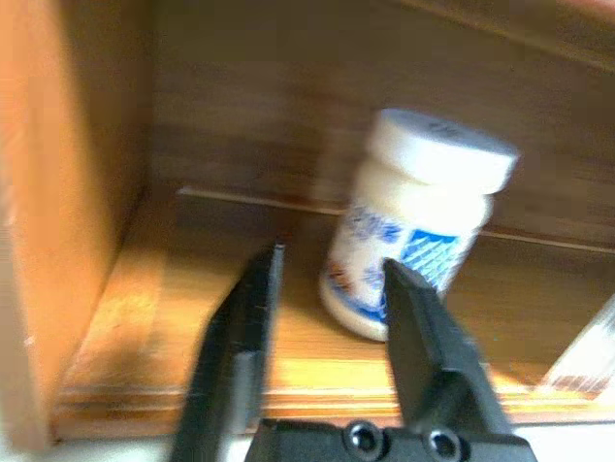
**How much distance separates the camera from the point at <82, 340>, in inches?**
5.6

**Please report the distance between the lens and the point at <104, 286>. Give it in inches.**
6.7

**How far away from the viewer does the point at <359, 441> sit, in inches?**
2.4

**What is the depth value of the point at <57, 64>, in inches?**
3.8

**depth from camera for the point at <80, 395>
Give it in inches.**
4.8

**Range to the point at <113, 307>, in inches?**
6.3

